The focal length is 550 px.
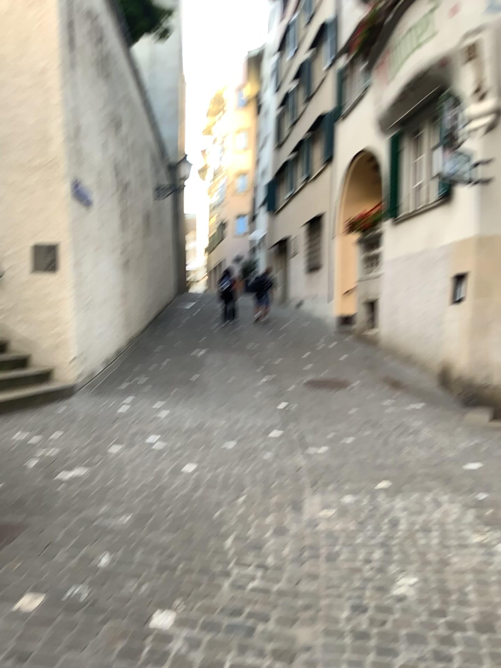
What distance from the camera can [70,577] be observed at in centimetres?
257

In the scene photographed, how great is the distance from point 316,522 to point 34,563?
160cm

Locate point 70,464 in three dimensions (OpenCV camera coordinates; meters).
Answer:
(-1.36, 1.05, 4.21)

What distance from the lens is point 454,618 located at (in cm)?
235

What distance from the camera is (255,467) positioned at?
4.20 m

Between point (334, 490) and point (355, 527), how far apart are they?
0.53 m

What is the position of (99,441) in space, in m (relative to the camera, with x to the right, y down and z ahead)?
(-1.33, 1.01, 4.90)

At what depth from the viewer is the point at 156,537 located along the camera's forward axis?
119 inches

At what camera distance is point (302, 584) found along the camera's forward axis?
263cm

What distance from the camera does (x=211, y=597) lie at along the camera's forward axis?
2.48 m

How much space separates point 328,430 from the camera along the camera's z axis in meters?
4.93

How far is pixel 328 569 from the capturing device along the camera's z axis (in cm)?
280

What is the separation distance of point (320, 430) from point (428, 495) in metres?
1.33

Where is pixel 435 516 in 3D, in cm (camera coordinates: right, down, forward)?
(116, 118, 344)

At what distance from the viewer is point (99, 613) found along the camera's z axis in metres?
2.30

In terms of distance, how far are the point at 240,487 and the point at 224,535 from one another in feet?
2.26
